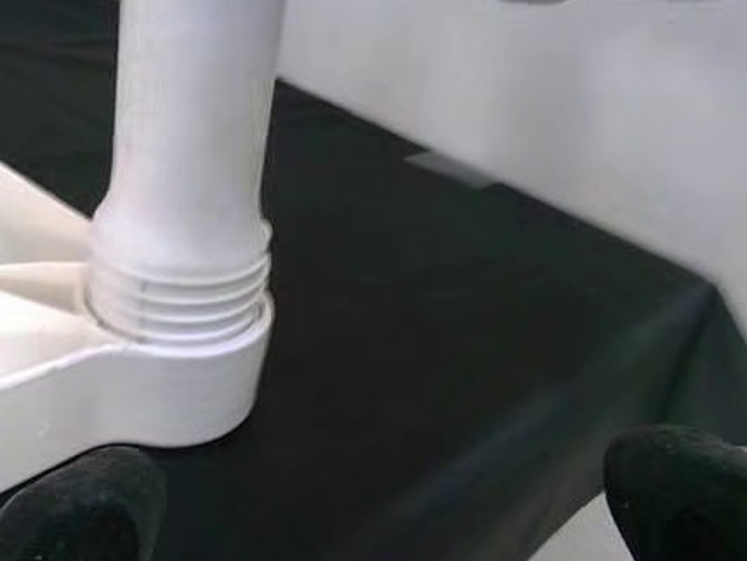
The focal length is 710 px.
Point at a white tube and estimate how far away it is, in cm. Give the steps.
Location: (181, 233)
Edges: (115, 148), (263, 158)
Apparent size = sqrt((263 - 115)^2 + (158 - 148)^2) = 148 px
True size: about 3.9 cm
Distance from the camera = focal length * true size / apparent size = 710 * 3.9 / 148 = 18.7 cm
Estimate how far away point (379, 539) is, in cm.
21.1
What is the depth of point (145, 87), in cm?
17.6
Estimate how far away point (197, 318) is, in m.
0.196
